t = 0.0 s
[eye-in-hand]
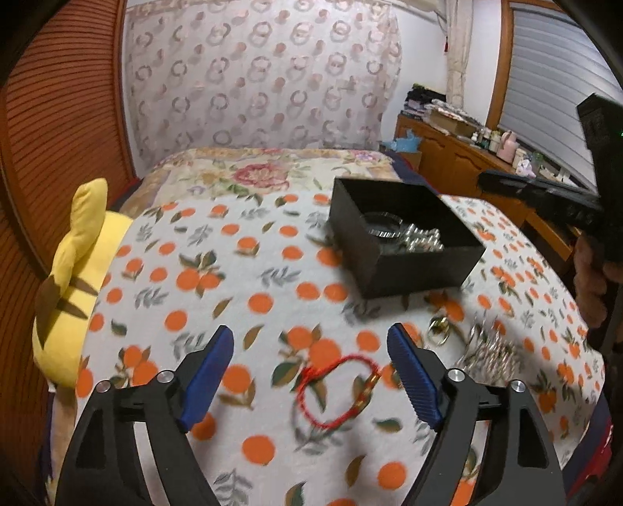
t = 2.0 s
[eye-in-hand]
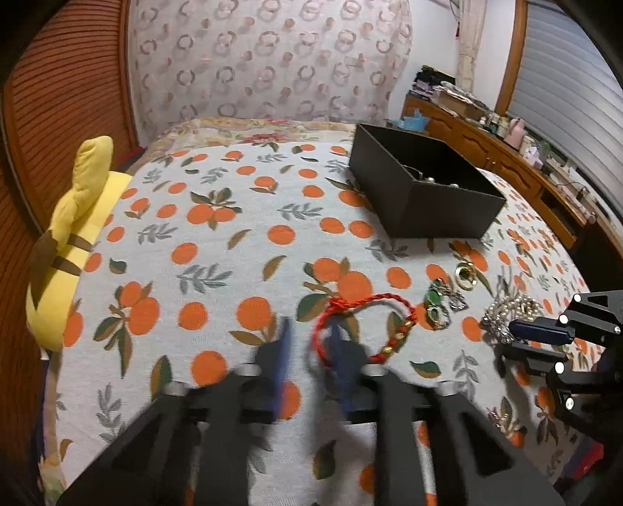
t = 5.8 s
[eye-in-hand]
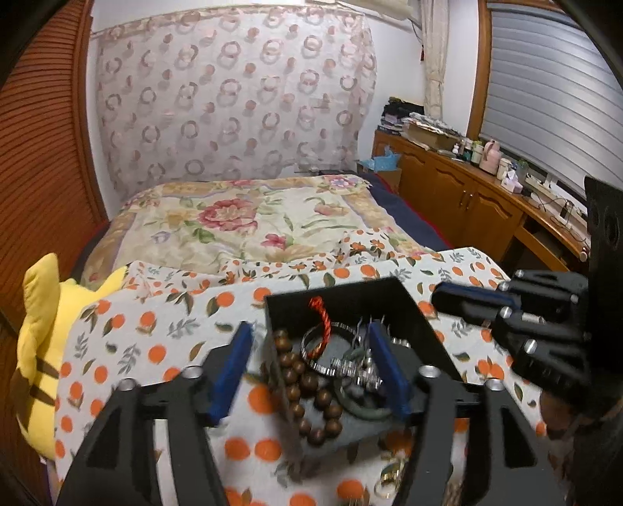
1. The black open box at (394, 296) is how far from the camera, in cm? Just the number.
22.4
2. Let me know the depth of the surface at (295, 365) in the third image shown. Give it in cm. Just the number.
18.4
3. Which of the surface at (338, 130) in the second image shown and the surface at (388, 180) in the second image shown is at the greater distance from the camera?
surface at (338, 130) in the second image shown
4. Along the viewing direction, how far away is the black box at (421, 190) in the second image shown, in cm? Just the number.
15.2
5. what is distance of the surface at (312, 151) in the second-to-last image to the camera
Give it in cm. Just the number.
28.6
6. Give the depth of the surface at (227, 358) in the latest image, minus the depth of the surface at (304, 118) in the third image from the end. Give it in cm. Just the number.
-167.2
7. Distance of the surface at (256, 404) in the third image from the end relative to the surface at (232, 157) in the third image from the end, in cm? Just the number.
126.9
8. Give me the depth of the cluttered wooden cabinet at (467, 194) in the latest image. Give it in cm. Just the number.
121.0
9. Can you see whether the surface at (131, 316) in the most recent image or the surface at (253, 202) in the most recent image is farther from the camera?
surface at (253, 202) in the most recent image
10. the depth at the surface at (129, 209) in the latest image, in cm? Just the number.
85.7
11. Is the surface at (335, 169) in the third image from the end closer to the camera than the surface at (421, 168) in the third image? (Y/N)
Y
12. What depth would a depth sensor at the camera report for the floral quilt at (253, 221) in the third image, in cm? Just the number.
92.1
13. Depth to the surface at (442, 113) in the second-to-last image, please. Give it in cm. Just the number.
140.1
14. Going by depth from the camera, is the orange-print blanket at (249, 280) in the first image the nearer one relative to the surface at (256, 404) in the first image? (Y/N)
N
